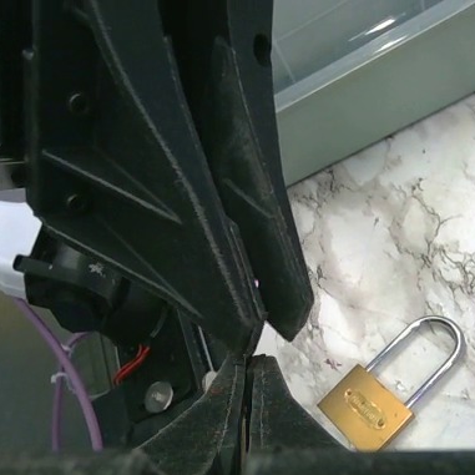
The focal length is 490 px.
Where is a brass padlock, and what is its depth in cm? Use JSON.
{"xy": [364, 410], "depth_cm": 34.5}
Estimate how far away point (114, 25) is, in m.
0.110
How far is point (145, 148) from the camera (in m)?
0.127
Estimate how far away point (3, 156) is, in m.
0.146
